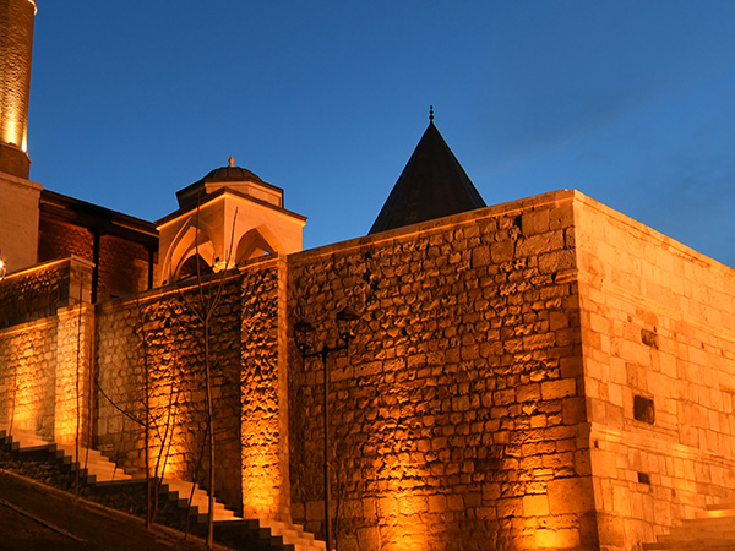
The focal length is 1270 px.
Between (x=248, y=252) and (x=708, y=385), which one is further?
(x=248, y=252)

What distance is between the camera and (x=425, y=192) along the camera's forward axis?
106 ft

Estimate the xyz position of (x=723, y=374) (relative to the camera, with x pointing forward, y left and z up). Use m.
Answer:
(18.67, -5.21, -1.44)

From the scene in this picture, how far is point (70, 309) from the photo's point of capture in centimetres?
2255

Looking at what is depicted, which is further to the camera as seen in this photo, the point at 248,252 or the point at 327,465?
the point at 248,252

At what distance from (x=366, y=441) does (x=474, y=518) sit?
6.57 feet

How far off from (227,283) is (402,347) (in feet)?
11.6

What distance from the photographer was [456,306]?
17261 millimetres

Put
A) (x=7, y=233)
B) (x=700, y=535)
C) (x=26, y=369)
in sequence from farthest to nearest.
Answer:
1. (x=7, y=233)
2. (x=26, y=369)
3. (x=700, y=535)

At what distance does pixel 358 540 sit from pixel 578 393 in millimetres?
3650

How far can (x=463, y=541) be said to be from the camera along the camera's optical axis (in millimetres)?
16181

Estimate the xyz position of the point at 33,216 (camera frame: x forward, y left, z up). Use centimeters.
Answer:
(2944, 775, 138)

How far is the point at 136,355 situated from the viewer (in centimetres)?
2111

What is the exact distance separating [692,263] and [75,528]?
9.62 m

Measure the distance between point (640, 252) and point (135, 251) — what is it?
2026 cm

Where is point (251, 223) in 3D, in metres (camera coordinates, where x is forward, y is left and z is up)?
(28.93, 2.64, 1.19)

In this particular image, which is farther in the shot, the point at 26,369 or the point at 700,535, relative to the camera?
the point at 26,369

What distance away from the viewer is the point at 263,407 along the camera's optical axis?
1850 cm

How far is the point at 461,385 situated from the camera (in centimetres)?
1686

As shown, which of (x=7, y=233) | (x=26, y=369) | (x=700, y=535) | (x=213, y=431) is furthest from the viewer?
(x=7, y=233)

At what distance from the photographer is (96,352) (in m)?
22.0

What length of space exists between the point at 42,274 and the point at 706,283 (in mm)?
12316

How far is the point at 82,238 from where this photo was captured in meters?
33.4
